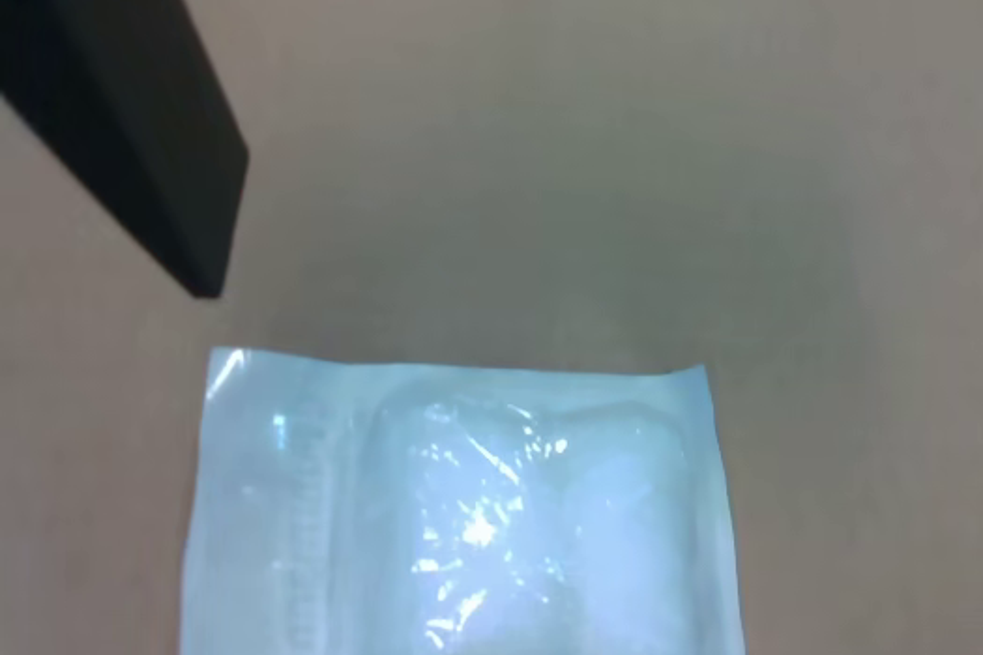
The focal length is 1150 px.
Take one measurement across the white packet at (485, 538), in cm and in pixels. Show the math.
Physical size ≈ 8.8 cm
Edge pixels: (190, 538), (731, 538)
Size in pixels = 731 - 190 = 541 px
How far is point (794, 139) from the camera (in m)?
0.249
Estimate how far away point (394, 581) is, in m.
0.157
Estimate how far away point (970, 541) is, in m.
0.205
